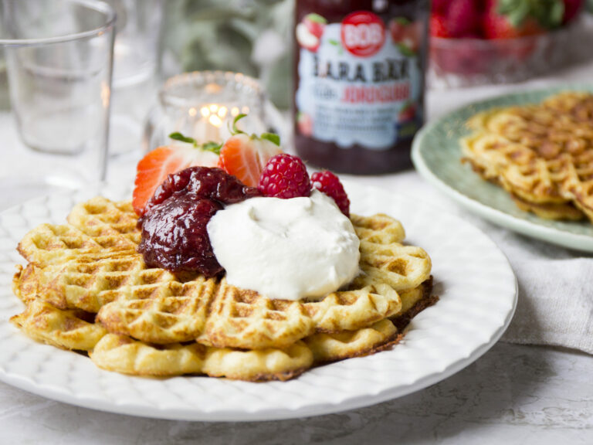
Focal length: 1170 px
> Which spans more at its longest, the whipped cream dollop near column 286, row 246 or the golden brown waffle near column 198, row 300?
bigger is the golden brown waffle
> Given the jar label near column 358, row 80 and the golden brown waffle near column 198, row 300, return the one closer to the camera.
I'd say the golden brown waffle.
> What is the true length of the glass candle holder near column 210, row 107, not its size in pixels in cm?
I'd say 6.8 centimeters.
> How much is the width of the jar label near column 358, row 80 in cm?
About 7.3 centimeters.
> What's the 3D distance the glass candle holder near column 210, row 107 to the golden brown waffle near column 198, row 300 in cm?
Estimated: 22.6 centimeters.
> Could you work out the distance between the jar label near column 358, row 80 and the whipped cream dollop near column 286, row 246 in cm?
They're about 20.6 centimeters apart.
